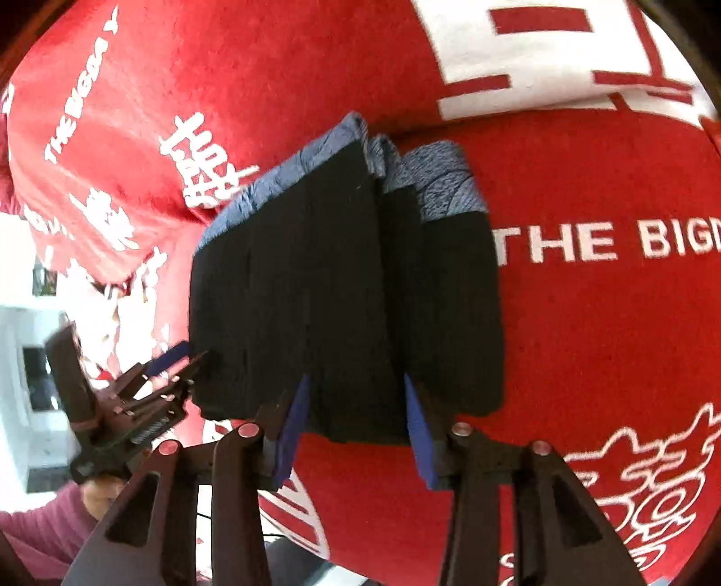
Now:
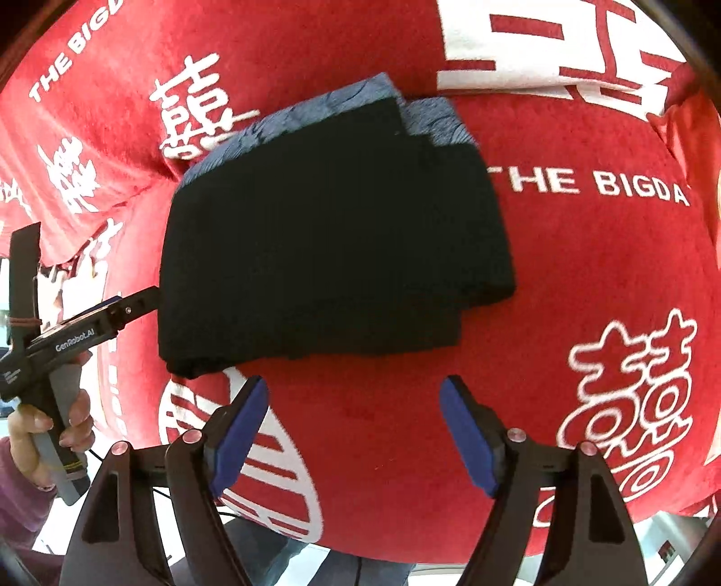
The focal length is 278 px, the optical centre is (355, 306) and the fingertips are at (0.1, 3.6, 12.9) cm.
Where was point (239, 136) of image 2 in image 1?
[239, 200]
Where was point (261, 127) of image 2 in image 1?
[255, 191]
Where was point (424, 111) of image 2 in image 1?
[417, 169]
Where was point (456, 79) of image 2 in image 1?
[464, 105]
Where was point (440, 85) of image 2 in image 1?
[446, 116]
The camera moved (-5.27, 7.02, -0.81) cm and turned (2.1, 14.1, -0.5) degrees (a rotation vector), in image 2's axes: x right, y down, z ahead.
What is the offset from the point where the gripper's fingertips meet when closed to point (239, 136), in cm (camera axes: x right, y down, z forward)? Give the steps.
Same point in image 1: (239, 200)
Lens distortion: too large to triangulate
Estimated depth ≈ 19.3 cm
Right of the camera ≈ -10.1 cm
Down from the camera ≈ -14.7 cm
Offset = (right, down, depth) − fingertips = (-10.1, -14.7, 19.3) − (0.1, 3.6, 12.9) = (-10.2, -18.3, 6.4) cm
Between the fingers? no
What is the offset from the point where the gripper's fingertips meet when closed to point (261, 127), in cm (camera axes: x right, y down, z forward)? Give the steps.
Same point in image 1: (255, 191)
Lens distortion: too large to triangulate
Estimated depth ≈ 18.5 cm
Right of the camera ≈ -7.8 cm
Down from the camera ≈ -14.8 cm
Offset = (right, down, depth) − fingertips = (-7.8, -14.8, 18.5) − (0.1, 3.6, 12.9) = (-7.9, -18.4, 5.6) cm
Between the fingers? no
